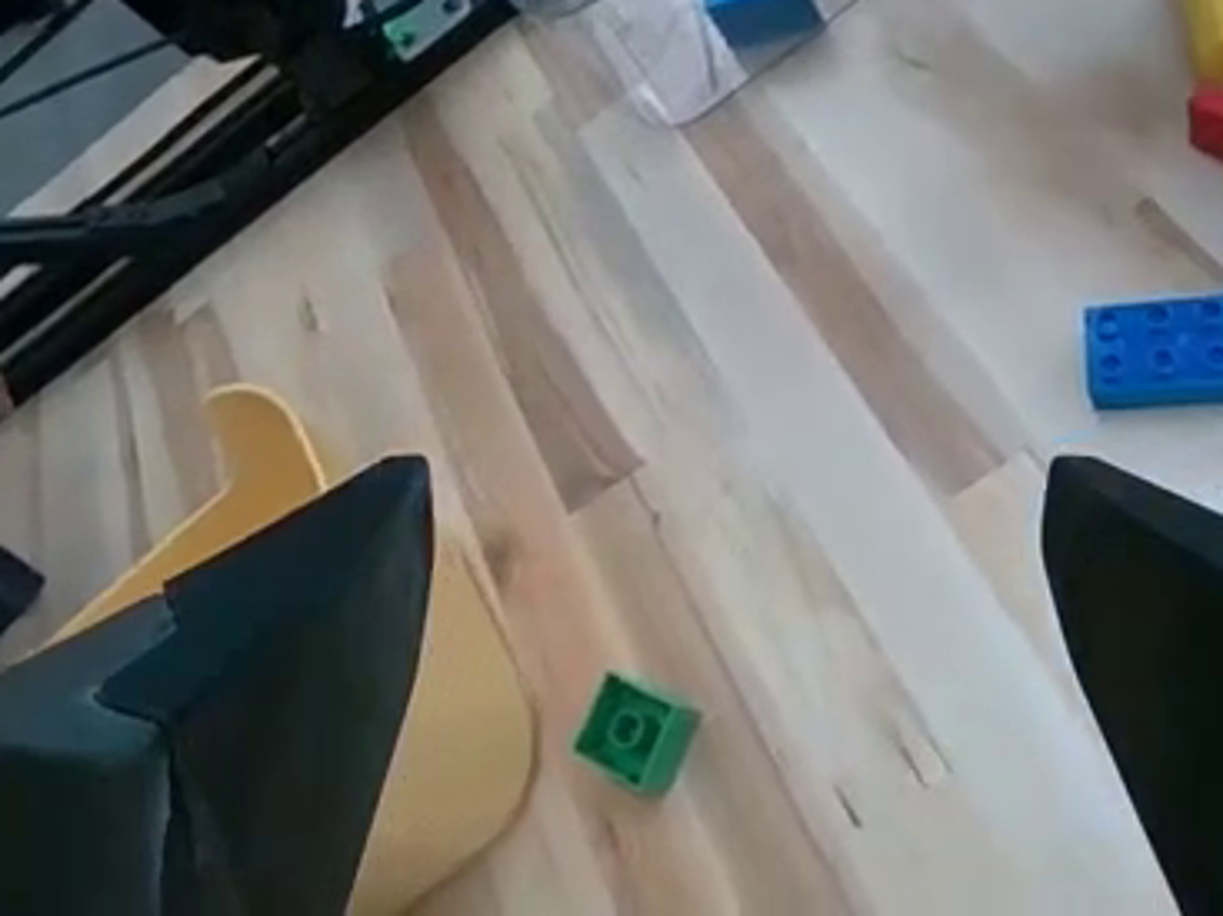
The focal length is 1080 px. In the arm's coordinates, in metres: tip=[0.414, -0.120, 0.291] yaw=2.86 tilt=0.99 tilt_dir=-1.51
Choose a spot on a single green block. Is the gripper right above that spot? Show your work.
Single green block: at (628, 724)
Where the gripper would land: (1098, 819)
Offset right in the picture ≈ -0.152 m
Offset up in the picture ≈ 0.038 m
Picture right, in the arm's axes = (cos(yaw), sin(yaw)) = (cos(2.86), sin(2.86)) = (-0.961, 0.278)
Picture up, in the arm's axes = (-sin(yaw), cos(yaw)) = (-0.278, -0.961)
Move = offset right × picture right + offset up × picture up = -0.152 × (-0.961, 0.278) + 0.038 × (-0.278, -0.961) = (0.136, -0.079) m
Target = tip + move = (0.414, -0.120) + (0.136, -0.079) = (0.550, -0.199) m
Length of the move = √(0.136² + (-0.079)²) = 0.157 m
Lined up (within 0.02 m)? 0.157 ≥ 0.02, so no
